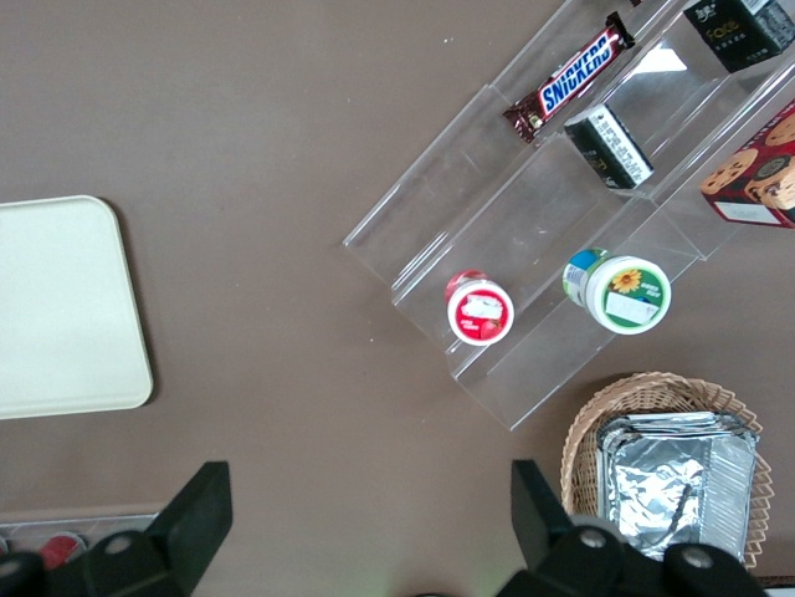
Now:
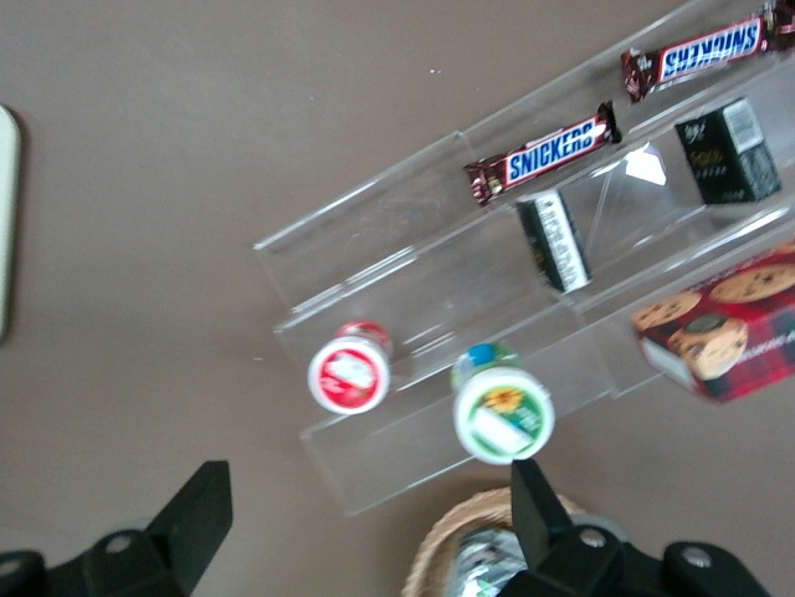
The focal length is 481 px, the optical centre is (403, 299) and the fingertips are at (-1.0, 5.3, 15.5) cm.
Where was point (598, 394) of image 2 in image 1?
[688, 263]
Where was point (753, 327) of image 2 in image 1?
out of view
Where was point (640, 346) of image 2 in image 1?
[716, 208]
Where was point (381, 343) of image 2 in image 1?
[493, 281]
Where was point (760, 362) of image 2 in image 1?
out of view
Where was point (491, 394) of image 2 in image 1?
[615, 280]
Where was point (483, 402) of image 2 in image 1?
[610, 288]
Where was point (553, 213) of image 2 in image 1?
[606, 123]
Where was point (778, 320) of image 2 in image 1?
out of view
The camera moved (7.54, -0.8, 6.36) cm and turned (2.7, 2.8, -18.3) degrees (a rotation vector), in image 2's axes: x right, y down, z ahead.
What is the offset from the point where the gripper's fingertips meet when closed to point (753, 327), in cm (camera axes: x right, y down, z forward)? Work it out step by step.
Same point in image 1: out of view, so can't triangulate
Estimated depth ~ 26.1 cm
Right of the camera ~ 19.3 cm
Down from the camera ~ 1.6 cm
Offset = (right, down, depth) - fingertips = (19.3, 1.6, 26.1) - (-1.0, 5.3, 15.5) = (20.3, -3.7, 10.6) cm
Is that point where the fingertips would close? no
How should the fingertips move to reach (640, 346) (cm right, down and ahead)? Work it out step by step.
Same point in image 1: (716, 208)
Lens distortion: small
Corrected for the turn = (716, 208) rotated by (-2.7, -2.8, 18.3) degrees = (692, 329)
Disparity in x = 692 - 640 = 52 px
Pixels from centre = 692 - 403 = 289 px
Depth = (focal length * move right - pixels from centre * move ahead) / disparity = (481 * 7.54 - 289 * 6.36) / 52 = (3626.74 - 1838.04) / 52 = 1788.7 / 52 = 34.4 cm
Right of the camera ~ 17.1 cm
Down from the camera ~ 3.4 cm
Offset = (right, down, depth) - fingertips = (17.1, 3.4, 34.4) - (-1.0, 5.3, 15.5) = (18.1, -1.9, 18.9) cm
Is that point where the fingertips would close? no
